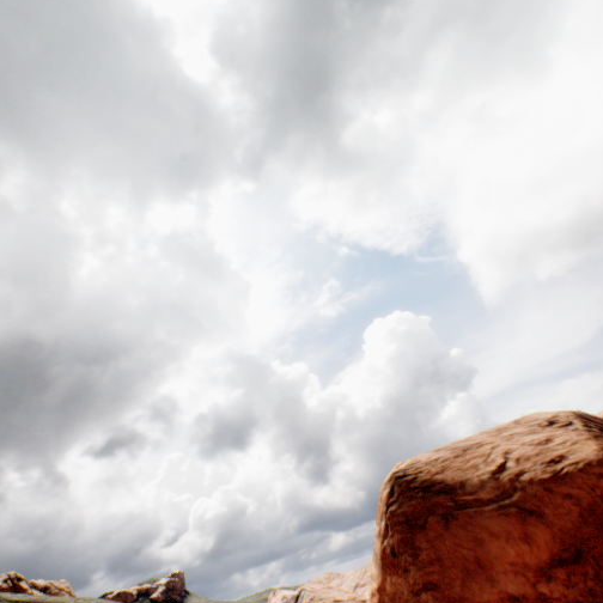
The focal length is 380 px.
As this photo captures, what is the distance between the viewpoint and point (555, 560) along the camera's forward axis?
11.7 m

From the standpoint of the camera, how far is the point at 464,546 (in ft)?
40.8

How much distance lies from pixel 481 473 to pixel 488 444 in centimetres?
244

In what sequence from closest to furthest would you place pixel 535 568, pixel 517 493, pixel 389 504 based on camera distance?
pixel 535 568 → pixel 517 493 → pixel 389 504

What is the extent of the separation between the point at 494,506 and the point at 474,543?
53.5 inches

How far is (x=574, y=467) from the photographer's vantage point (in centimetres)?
1298

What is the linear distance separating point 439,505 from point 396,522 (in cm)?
180

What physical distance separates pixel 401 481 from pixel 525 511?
4.18 metres

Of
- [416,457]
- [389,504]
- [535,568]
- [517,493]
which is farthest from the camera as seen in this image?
[416,457]

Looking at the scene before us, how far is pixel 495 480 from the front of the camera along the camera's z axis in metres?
13.6

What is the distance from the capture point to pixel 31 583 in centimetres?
7128

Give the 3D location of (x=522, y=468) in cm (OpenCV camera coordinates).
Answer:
(766, 591, 1379)

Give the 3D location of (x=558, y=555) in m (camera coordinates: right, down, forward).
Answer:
(7.57, 7.61, 11.75)

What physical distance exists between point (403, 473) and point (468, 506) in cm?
274

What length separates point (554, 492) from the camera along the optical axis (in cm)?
1244

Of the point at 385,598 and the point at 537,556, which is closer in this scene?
the point at 537,556

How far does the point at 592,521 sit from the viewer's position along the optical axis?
11949mm

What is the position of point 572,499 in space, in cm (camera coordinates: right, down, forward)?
(822, 611, 1211)

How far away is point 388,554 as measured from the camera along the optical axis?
14.4 meters

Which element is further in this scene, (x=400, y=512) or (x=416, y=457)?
(x=416, y=457)

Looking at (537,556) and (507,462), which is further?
(507,462)

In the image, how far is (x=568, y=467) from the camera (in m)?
13.1

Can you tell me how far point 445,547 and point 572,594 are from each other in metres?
3.39
